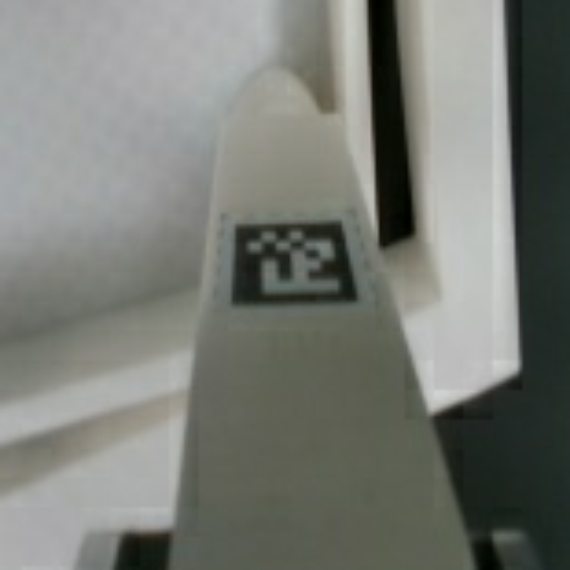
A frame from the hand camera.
Is pixel (487, 31) at a shallower depth than pixel (542, 222)?
yes
Give the range difference of pixel (560, 387) relative to pixel (75, 531). (in meters)
Around 0.036 metres, I think.
Where along the depth axis is pixel (468, 45), counting from the camera in meters?
0.151 metres.
From this vantage point, how far off is pixel (148, 255) in meters?
It's roughly 0.185 metres from the lens.
Guess how far pixel (476, 402) is from the lens. (in meters)
0.209 metres.
